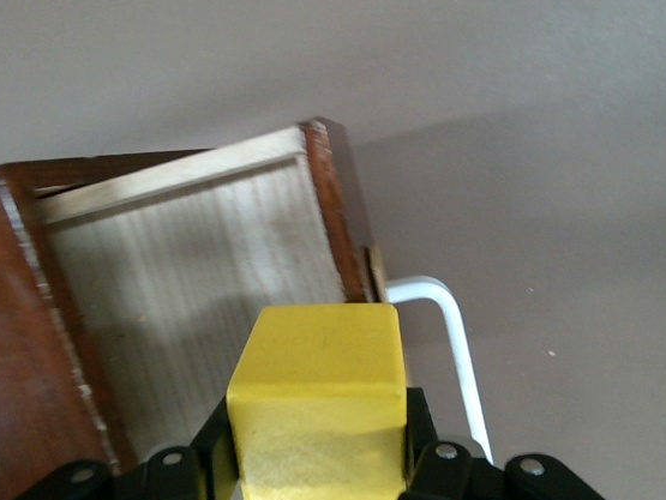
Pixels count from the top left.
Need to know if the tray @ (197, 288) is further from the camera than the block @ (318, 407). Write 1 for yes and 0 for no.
1

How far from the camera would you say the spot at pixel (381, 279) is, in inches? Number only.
8.1

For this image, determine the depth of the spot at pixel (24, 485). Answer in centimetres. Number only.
18.8

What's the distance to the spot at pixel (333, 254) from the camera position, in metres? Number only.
0.176

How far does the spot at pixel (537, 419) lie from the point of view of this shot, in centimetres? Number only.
37.4

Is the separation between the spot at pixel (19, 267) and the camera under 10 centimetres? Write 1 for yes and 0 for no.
0

